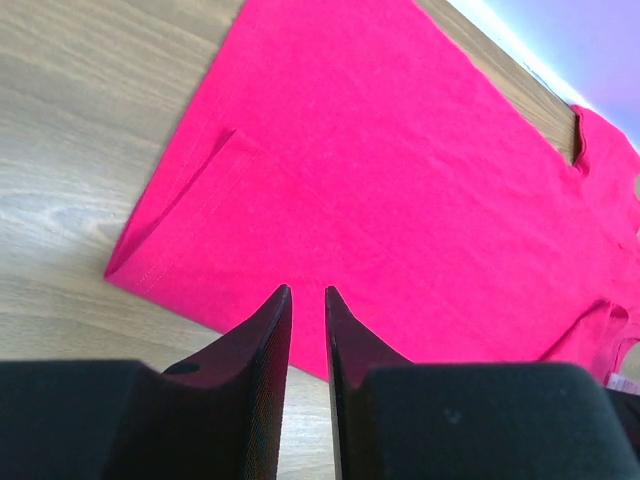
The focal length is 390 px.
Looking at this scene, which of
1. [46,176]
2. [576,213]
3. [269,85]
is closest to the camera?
[46,176]

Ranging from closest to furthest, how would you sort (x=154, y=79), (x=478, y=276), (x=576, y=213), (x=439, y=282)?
(x=154, y=79), (x=439, y=282), (x=478, y=276), (x=576, y=213)

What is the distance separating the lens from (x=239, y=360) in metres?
0.079

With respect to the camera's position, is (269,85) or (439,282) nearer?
(269,85)

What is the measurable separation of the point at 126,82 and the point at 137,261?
4.43 inches

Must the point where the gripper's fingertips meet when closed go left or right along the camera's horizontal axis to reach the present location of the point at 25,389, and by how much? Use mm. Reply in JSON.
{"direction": "left", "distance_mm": 18}

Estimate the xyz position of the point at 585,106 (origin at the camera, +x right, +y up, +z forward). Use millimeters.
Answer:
(353, 186, 520)

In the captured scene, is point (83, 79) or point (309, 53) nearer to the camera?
point (83, 79)

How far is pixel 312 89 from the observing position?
30.7cm

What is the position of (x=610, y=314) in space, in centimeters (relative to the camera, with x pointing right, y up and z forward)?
(39.9, -9.7, 53.6)

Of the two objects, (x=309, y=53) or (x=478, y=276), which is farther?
(x=478, y=276)

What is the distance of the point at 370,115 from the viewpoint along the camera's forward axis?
0.336m

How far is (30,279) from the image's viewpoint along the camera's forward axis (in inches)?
8.52

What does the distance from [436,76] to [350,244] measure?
0.632 ft

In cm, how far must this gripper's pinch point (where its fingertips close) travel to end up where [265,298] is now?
13.9

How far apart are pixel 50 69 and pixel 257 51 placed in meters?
0.132

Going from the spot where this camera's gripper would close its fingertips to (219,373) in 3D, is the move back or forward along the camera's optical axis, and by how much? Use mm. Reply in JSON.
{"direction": "back", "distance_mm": 80}

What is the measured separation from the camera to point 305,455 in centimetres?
30.0

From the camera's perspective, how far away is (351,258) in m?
0.321

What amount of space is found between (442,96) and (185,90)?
24.4 cm

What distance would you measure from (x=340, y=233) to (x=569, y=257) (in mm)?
345

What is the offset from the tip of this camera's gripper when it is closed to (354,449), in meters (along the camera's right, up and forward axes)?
(0.010, -0.008, -0.099)

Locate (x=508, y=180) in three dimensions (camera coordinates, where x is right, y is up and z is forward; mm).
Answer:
(205, 71, 430)

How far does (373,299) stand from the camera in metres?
0.331

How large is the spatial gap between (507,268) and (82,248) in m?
0.397

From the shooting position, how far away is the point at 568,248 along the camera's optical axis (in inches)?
19.21

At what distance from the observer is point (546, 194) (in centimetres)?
46.5
